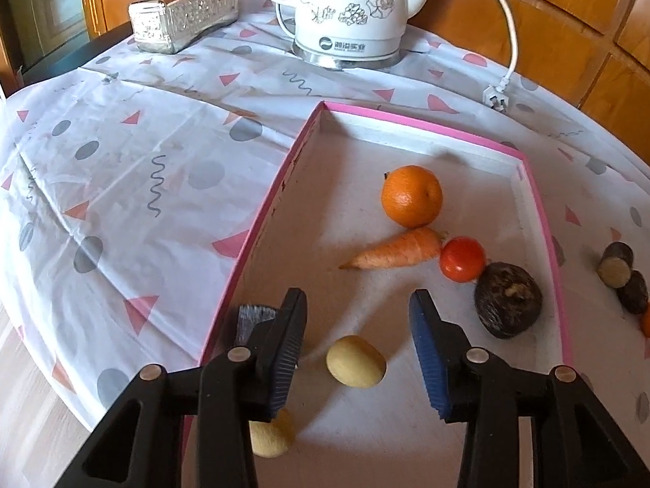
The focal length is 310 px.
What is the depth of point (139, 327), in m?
0.14
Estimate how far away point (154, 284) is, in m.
0.15
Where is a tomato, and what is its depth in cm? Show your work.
Pixel: (462, 261)
Opposite edges: (462, 236), (462, 282)
Span in pixels = 282 - 236 = 46 px
Real span ≈ 2.7 cm
Depth = focal length · real span / span in pixels = 310 · 2.7 / 46 = 18.2 cm
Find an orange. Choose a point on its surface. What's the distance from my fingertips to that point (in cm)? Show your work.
Where the fingertips would meet: pixel (355, 295), depth ≈ 13.1 cm
Orange: pixel (412, 189), depth ≈ 18.1 cm
Ahead = object depth - fingertip depth = 18.1 - 13.1 = 5.0 cm
Right of the fingertips ≈ 3.4 cm
Down from the fingertips ≈ -5.1 cm
Straight-line distance = √(ahead² + right² + down²) = √(5.0² + 3.4² + (-5.1)²) = 7.9 cm
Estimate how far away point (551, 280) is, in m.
0.17
